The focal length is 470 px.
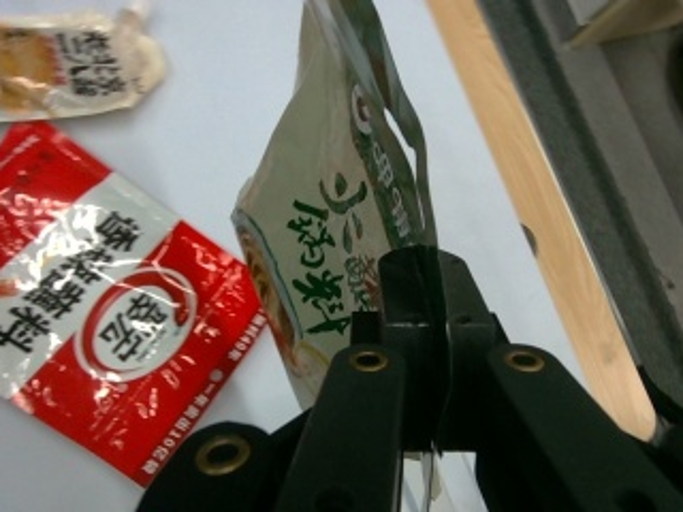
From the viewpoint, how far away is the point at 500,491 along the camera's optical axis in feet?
0.214

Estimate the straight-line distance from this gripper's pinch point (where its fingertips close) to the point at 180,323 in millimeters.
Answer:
268

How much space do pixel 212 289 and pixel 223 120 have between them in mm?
142

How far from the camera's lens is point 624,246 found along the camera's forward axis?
1301 mm

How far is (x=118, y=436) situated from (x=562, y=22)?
1.620 metres

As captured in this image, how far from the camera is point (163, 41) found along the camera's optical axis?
39.2 cm

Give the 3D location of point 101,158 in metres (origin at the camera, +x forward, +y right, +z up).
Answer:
(0.357, -0.177, 0.072)

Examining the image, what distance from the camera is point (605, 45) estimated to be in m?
1.466

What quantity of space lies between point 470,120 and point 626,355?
309mm

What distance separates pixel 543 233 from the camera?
48.8cm

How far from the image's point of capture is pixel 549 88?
135.0 centimetres

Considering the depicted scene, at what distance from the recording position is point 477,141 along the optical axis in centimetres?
46.3

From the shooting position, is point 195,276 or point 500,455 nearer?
point 500,455

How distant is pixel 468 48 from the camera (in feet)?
1.679

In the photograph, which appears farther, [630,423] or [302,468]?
[630,423]

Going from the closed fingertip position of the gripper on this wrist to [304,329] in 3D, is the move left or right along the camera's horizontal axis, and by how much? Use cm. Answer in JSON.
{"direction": "left", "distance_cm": 3.1}

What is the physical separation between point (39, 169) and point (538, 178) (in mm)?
460

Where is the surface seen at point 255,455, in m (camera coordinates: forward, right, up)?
(0.056, -0.010, -0.024)

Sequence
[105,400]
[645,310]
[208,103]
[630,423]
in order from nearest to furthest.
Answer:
[105,400] < [208,103] < [630,423] < [645,310]

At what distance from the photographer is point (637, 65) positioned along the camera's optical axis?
149.1 centimetres

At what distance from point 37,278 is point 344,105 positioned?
297 millimetres

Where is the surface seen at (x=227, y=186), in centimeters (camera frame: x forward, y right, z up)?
(38.0, -9.1, 5.6)

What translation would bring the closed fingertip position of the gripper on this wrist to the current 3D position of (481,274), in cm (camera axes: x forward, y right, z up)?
(32.1, 11.6, -1.1)

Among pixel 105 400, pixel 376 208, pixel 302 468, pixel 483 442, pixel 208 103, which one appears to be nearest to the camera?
pixel 302 468

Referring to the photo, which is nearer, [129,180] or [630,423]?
[129,180]

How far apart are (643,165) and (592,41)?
43.4 cm

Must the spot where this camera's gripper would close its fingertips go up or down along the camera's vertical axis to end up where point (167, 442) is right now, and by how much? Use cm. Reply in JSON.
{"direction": "down", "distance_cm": 11.6}
